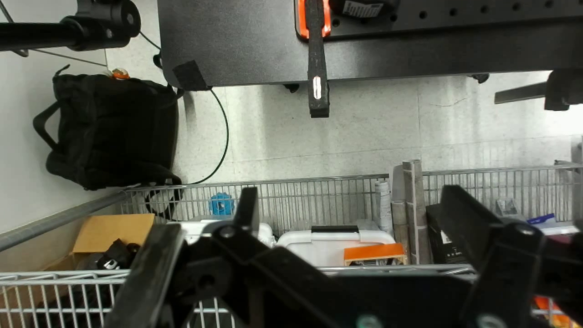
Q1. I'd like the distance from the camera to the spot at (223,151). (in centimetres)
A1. ~115.7 cm.

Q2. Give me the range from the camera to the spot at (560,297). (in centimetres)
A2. ~11.4 cm.

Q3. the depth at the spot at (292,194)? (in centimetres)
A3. ~107.2 cm.

